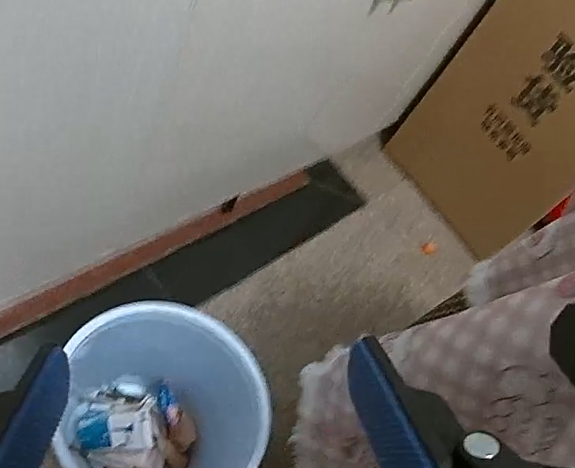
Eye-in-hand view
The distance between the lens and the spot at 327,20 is 24.5 inches.
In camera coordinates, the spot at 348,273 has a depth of 42.3 inches.
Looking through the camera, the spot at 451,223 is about 52.3 inches away.
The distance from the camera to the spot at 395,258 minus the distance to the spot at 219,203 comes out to 9.4 inches.
